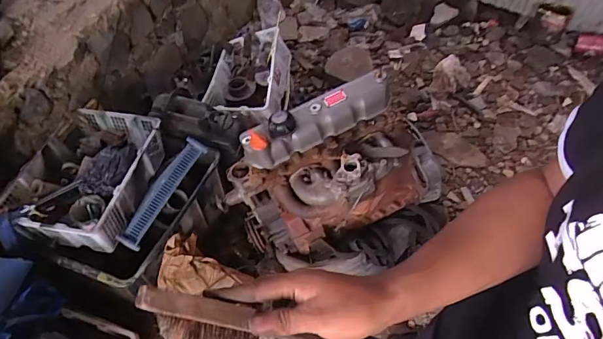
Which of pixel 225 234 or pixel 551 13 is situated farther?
pixel 551 13

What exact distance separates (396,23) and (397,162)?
56.31 inches

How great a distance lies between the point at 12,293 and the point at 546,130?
2.047 metres

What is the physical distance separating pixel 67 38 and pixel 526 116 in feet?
6.406

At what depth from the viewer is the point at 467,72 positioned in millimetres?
2007

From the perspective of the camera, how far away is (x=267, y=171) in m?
1.174

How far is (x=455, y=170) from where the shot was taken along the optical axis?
1.736m

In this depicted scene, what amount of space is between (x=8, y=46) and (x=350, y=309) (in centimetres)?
165.3

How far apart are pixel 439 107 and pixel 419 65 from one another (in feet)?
1.031

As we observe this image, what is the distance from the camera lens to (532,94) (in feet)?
6.309

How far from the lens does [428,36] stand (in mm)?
2209

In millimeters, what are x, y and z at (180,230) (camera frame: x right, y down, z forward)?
(-406, 203, 1359)

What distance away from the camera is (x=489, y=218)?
1.371 feet

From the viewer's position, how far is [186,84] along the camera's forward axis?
176.8 cm

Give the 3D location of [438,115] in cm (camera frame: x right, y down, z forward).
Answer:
(64.8, -25.5, 191.0)

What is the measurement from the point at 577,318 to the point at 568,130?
0.591 feet

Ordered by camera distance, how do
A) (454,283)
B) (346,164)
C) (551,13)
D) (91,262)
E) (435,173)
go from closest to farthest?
(454,283) → (346,164) → (91,262) → (435,173) → (551,13)

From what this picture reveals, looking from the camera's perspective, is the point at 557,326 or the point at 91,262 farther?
the point at 91,262

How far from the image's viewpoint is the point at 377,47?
221.2cm

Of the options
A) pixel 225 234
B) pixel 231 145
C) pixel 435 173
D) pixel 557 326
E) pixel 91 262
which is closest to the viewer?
pixel 557 326

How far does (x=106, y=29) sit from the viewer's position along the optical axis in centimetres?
161.0

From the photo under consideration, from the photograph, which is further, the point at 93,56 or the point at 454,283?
the point at 93,56

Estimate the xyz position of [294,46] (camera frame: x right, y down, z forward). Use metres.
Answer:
(-0.039, -0.693, 2.283)
